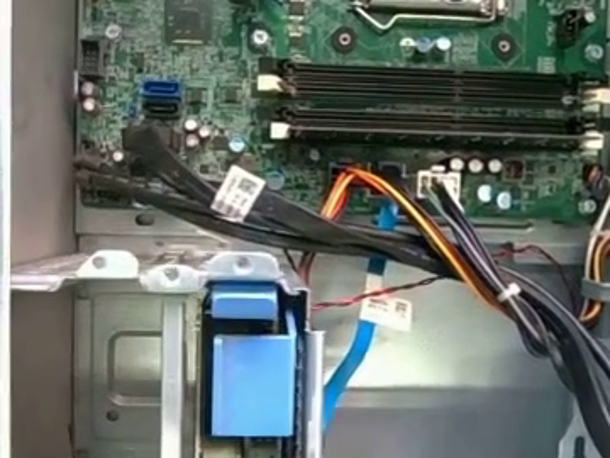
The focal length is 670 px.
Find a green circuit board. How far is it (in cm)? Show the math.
Position in the image: (158, 16)
Edge pixels: (81, 19), (605, 31)
Size in pixels = sqrt((605 - 81)^2 + (31 - 19)^2) = 524 px
Real size: about 24.2 cm
Distance = focal length * real size / size in pixels = 670 * 24.2 / 524 = 30.9 cm
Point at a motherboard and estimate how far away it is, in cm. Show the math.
Position in the image: (309, 5)
Edge pixels: (80, 26), (607, 31)
Size in pixels = sqrt((607 - 80)^2 + (31 - 26)^2) = 527 px
Real size: about 24.3 cm
Distance = focal length * real size / size in pixels = 670 * 24.3 / 527 = 30.9 cm
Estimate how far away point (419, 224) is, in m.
0.27
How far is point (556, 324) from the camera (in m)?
0.26
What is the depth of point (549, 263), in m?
0.33
